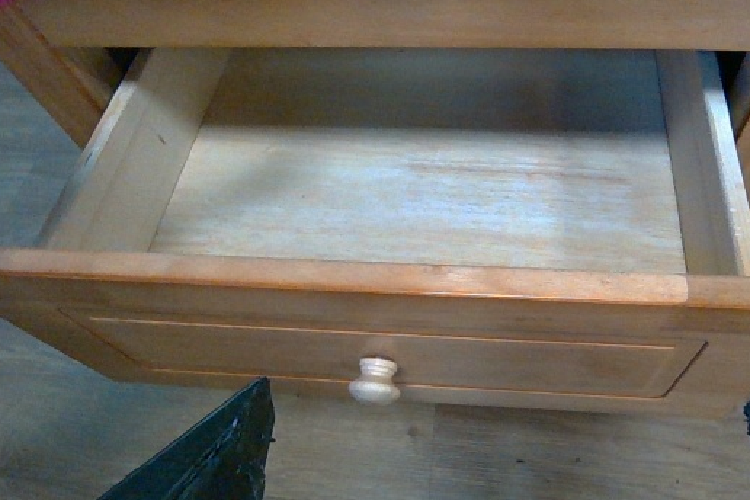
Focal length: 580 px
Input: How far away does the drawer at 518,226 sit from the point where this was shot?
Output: about 35.9cm
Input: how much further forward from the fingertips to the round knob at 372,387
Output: about 12.6cm
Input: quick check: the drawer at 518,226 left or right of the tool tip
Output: right
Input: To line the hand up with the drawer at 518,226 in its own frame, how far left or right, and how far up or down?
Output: right 3.2cm; down 9.0cm
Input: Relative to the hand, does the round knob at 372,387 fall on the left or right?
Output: left
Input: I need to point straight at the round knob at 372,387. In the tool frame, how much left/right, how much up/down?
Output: left 4.5cm; down 11.3cm
